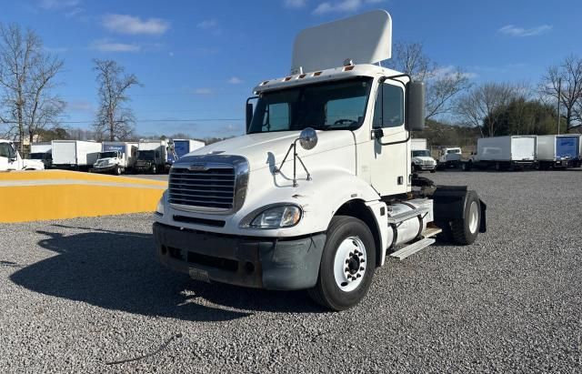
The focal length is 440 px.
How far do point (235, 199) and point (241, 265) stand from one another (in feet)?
2.07

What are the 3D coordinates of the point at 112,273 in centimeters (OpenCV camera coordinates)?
(-249, 120, 606)

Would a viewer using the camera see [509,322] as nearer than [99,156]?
Yes

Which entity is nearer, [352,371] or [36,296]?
[352,371]

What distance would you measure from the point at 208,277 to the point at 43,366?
152 centimetres

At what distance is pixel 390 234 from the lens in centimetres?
555

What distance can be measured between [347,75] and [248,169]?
2.01m

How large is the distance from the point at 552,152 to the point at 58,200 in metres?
35.9

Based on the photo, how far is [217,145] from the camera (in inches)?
211

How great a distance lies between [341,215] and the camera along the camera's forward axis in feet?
15.8

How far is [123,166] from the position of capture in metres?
38.2

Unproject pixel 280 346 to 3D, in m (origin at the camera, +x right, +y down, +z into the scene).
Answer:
(-0.09, 1.37, 3.76)

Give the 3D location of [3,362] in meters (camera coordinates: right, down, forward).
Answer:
(-2.31, 1.41, 3.50)

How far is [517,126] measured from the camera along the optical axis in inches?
2539

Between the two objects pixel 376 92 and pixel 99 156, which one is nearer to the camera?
pixel 376 92

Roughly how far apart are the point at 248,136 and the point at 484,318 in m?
3.44

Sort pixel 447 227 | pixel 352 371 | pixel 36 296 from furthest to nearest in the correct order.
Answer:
pixel 447 227, pixel 36 296, pixel 352 371

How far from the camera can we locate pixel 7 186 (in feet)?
33.9

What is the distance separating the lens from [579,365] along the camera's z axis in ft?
10.9

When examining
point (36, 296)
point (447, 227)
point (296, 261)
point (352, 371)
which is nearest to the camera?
point (352, 371)

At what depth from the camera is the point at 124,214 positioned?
11891 millimetres

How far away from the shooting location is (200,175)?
4562 mm

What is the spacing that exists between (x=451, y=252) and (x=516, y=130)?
216ft
